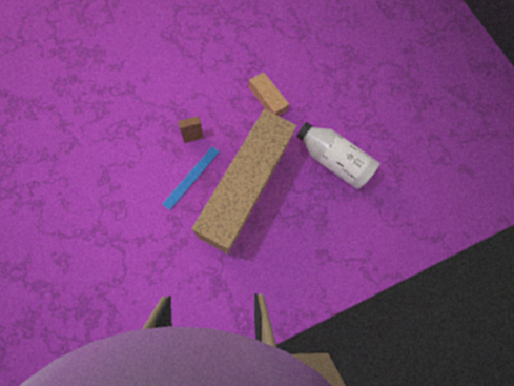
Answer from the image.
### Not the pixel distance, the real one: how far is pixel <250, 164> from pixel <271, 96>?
about 176 mm

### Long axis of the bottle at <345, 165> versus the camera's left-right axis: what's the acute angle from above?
about 37 deg

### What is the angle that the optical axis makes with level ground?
about 71 deg

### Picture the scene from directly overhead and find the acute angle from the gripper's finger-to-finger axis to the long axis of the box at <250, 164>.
about 60 deg

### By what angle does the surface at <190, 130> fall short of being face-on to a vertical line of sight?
about 89 deg

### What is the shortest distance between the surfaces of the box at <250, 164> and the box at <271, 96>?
about 44 mm

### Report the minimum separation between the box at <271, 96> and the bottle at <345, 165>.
about 48 mm

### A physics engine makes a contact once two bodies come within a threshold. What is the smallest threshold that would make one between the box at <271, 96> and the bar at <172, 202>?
about 118 mm

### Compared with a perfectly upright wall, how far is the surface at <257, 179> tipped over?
about 90 deg

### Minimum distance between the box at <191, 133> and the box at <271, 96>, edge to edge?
about 123 mm

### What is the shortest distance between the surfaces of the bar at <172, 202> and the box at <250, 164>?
about 43 mm

